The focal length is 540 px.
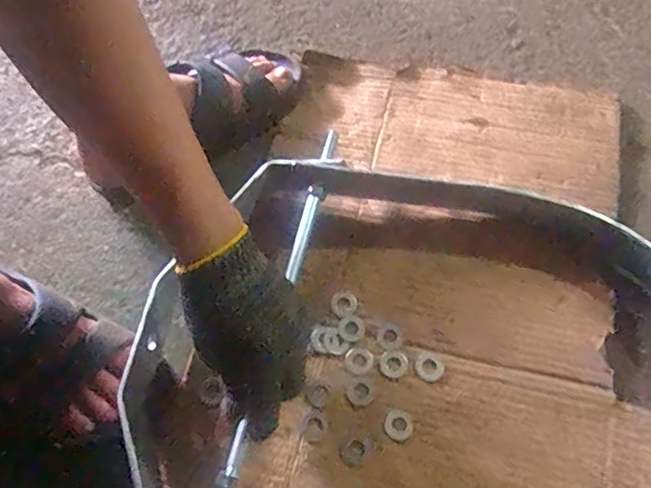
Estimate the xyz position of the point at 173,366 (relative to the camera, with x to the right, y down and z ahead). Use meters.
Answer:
(-0.142, 0.115, 0.501)

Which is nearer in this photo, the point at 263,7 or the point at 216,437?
the point at 216,437

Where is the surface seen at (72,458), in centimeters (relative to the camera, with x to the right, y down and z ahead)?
(-21.6, 18.3, 45.8)

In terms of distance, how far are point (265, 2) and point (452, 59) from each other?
269 millimetres

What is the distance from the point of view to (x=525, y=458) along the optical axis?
448mm

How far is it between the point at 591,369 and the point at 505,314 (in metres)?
0.09

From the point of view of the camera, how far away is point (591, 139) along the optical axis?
586 mm

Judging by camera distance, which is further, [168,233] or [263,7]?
[263,7]

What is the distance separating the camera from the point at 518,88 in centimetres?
62.2

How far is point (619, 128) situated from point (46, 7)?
560 mm

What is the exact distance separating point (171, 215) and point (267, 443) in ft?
0.70

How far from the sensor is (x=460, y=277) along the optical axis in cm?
52.0

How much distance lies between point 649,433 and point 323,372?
27.9 cm

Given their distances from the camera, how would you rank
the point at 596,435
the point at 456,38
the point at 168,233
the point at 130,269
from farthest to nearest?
the point at 456,38 → the point at 130,269 → the point at 596,435 → the point at 168,233

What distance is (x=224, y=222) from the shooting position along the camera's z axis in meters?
0.40

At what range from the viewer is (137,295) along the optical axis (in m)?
0.55

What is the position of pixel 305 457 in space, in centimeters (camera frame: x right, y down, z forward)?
(-1.7, 18.2, 45.6)

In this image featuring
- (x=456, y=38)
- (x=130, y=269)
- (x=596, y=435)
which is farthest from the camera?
(x=456, y=38)

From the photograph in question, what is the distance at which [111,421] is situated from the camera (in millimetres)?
475

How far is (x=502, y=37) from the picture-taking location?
0.67 metres

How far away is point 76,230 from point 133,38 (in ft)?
1.01

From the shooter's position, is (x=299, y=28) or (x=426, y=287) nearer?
(x=426, y=287)

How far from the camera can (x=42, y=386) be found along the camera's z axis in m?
0.47
